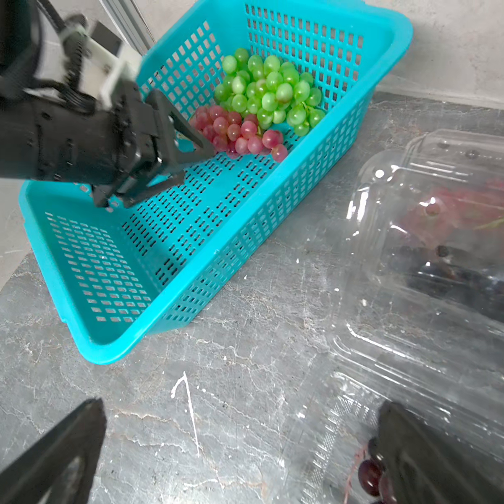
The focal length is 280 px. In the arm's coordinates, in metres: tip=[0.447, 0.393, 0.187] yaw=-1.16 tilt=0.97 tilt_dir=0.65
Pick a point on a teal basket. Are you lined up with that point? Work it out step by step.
Teal basket: pixel (135, 266)
Going straight down, the gripper lands at: (309, 409)
Gap right in the picture ≈ -0.192 m
Gap up in the picture ≈ 0.140 m
Picture right, in the arm's axes = (cos(yaw), sin(yaw)) = (cos(-1.16), sin(-1.16)) = (0.399, -0.917)
Picture up, in the arm's axes = (-sin(yaw), cos(yaw)) = (0.917, 0.399)
Move = gap right * picture right + gap up * picture up = -0.192 * (0.399, -0.917) + 0.140 * (0.917, 0.399) = (0.052, 0.232) m
Target = tip + move = (0.447, 0.393) + (0.052, 0.232) = (0.499, 0.625) m
Distance to move = sqrt(0.052^2 + 0.232^2) = 0.238 m
Lined up (within 0.02 m)? 0.238 >= 0.02, so no
